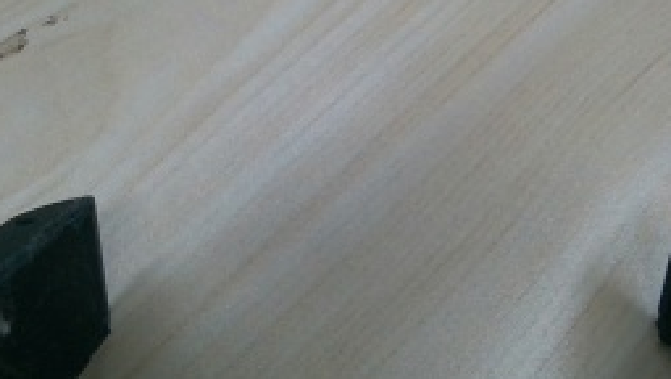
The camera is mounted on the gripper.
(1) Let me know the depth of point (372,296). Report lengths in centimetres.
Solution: about 10.2 cm
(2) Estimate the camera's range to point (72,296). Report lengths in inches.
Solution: about 3.0 in
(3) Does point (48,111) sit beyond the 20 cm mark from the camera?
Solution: no
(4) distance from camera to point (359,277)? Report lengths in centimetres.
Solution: about 10.4 cm
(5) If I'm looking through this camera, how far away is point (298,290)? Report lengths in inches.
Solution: about 4.0 in
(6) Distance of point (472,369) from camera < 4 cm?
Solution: no
